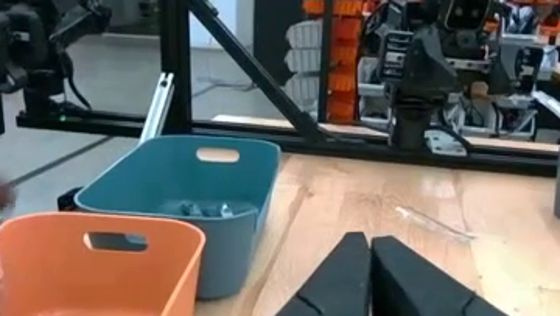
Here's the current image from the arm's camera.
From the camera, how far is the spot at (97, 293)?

About 38.0 cm

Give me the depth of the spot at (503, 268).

About 46.2 cm

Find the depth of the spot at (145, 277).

About 37.4 cm

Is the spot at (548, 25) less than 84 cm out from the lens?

No

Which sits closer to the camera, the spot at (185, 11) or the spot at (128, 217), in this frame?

The spot at (128, 217)

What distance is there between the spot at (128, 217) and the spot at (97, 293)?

About 6.5 cm

